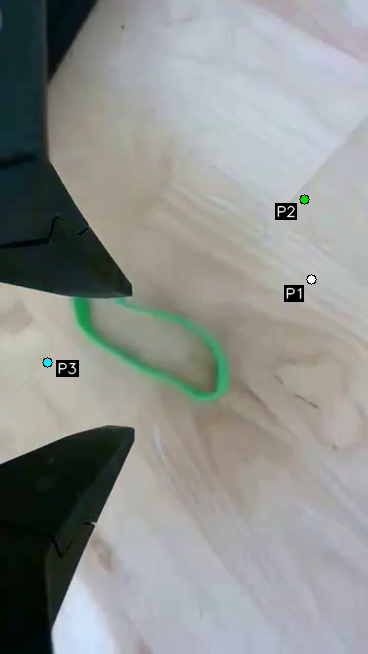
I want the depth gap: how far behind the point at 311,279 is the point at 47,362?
Around 4.1 centimetres, I think.
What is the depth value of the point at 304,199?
It's about 10.3 centimetres away.
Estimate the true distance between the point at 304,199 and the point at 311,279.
~2.5 centimetres
